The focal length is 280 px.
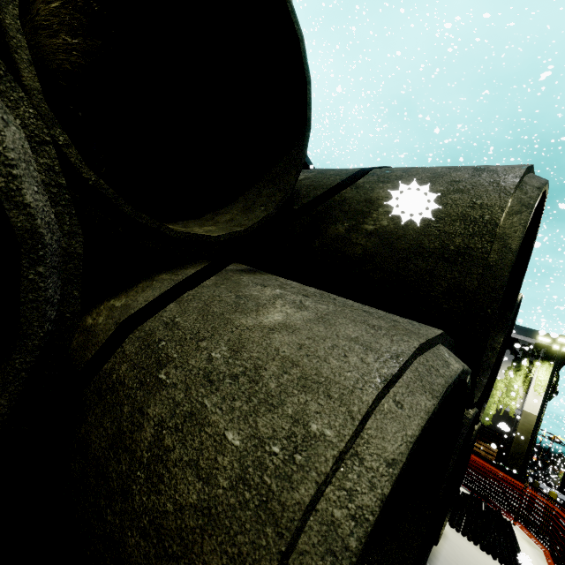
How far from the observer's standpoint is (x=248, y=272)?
1.91 meters

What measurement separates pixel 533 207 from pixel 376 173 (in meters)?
1.17

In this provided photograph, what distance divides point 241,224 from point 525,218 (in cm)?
185

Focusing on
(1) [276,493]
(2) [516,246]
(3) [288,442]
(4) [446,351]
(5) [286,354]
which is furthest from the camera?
(2) [516,246]

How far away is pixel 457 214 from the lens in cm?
180

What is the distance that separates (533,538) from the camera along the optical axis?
25.4ft

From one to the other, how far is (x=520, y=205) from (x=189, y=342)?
206 centimetres

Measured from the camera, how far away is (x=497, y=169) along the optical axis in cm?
196

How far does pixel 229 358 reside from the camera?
1074 mm

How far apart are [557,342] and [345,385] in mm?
25654

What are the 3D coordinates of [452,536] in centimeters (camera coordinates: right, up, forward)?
(285, -425, 473)

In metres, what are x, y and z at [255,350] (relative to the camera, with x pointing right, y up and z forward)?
(-0.10, -0.26, 1.08)

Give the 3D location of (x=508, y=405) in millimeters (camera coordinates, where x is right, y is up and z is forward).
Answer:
(16331, -8916, 20453)

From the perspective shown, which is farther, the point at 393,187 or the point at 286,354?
the point at 393,187

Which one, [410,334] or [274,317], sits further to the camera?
[274,317]

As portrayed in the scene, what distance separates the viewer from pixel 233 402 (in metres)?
0.92

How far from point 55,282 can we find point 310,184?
232 cm

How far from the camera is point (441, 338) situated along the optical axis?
1.27 metres

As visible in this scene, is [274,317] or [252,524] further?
[274,317]

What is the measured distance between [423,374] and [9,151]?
1385 millimetres

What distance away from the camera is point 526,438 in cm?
1891

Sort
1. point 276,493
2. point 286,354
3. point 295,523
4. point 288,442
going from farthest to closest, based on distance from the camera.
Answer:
point 286,354 → point 288,442 → point 276,493 → point 295,523

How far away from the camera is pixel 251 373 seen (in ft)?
3.26
